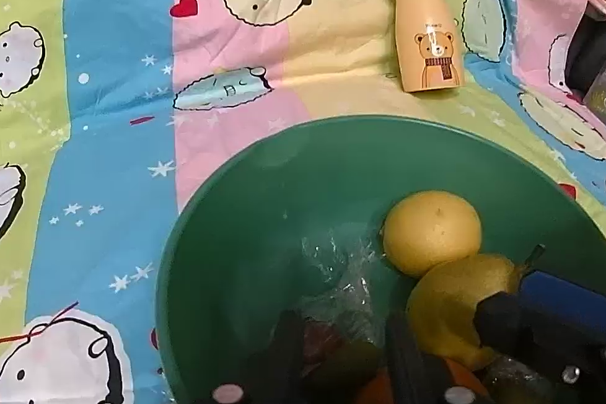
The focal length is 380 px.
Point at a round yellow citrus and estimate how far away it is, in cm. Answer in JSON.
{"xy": [430, 230], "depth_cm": 19.5}
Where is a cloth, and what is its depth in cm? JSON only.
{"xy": [100, 69], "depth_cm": 29.6}
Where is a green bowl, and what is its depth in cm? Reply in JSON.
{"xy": [235, 219], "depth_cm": 17.3}
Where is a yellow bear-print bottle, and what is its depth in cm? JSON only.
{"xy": [427, 32], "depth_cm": 34.3}
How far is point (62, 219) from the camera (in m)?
0.224
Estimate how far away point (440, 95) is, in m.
0.395
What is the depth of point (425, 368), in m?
0.090
